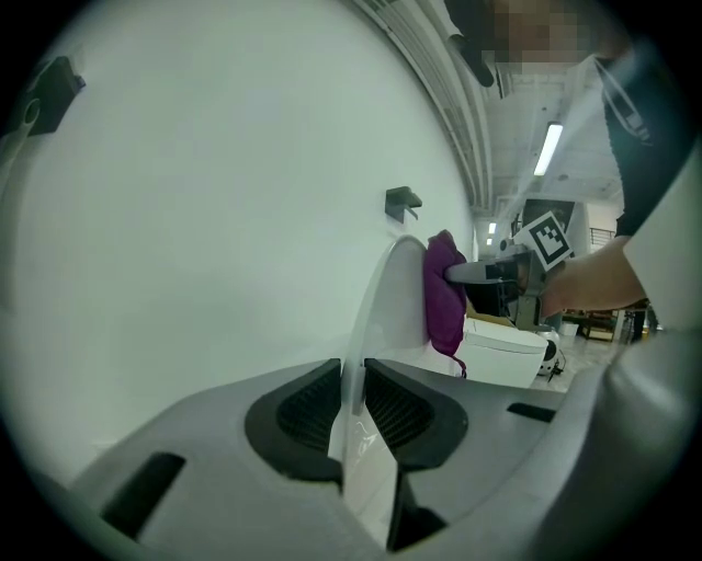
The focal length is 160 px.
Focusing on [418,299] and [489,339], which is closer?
[418,299]

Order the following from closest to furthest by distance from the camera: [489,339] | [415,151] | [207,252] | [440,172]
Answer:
1. [207,252]
2. [489,339]
3. [415,151]
4. [440,172]

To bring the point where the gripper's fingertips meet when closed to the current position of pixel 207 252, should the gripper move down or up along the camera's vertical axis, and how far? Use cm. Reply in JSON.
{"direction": "up", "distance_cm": 10.2}

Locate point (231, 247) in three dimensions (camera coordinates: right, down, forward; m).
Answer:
(-0.230, -0.062, 0.277)

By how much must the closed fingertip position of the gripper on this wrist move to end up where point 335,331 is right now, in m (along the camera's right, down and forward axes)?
(-0.059, 0.107, 0.385)

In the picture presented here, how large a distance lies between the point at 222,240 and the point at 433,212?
128.5 cm

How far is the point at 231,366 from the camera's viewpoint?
28.0 cm

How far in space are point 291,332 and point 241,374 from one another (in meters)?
0.150

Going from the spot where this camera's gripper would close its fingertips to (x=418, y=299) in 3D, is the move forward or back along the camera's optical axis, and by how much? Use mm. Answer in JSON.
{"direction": "forward", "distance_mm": 104}

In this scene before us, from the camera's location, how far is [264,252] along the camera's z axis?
0.326m

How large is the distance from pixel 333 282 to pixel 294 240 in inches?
6.53

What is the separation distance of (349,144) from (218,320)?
2.039 ft

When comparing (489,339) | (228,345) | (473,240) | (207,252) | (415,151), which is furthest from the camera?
(473,240)

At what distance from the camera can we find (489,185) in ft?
7.422

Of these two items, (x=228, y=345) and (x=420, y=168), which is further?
(x=420, y=168)

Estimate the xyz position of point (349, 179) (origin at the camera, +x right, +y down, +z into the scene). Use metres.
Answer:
(-0.008, -0.321, 0.482)

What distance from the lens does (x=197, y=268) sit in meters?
0.235

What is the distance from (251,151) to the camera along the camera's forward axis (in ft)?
0.879

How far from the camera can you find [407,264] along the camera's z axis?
0.649ft

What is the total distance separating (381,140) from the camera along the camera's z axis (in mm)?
586

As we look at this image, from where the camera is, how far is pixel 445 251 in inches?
9.04

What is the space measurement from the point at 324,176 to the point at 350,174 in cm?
11.5

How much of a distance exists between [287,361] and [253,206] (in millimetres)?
370

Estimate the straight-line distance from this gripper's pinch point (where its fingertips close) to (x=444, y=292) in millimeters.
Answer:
170

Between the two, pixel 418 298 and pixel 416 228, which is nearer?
pixel 418 298

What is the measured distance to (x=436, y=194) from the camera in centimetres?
115.9

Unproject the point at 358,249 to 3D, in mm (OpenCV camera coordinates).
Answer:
(21, -100, 543)
